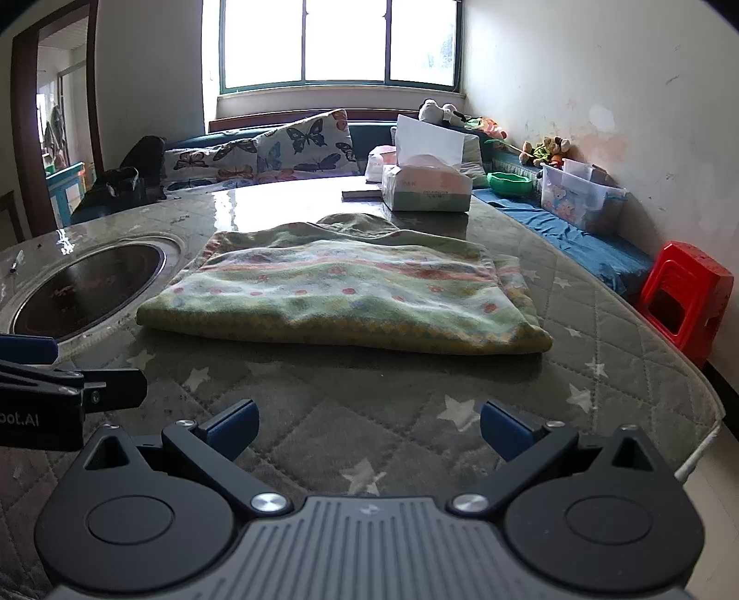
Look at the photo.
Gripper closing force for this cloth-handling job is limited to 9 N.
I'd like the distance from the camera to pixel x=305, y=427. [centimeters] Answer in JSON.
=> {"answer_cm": 18.0}
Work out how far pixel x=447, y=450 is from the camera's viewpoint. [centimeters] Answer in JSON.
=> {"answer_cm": 16.8}
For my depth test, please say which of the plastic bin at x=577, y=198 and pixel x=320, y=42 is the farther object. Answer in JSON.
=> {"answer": "pixel x=320, y=42"}
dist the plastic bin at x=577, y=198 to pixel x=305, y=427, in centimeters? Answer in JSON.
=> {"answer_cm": 170.4}
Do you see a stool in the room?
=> Yes, there is a red stool on the right, near the wall.
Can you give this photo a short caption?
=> A folded patterned cloth lies on a table in front of a robot gripper, in a room with a bright window.
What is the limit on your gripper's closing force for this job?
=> 9 N
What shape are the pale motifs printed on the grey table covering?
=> Five-pointed stars
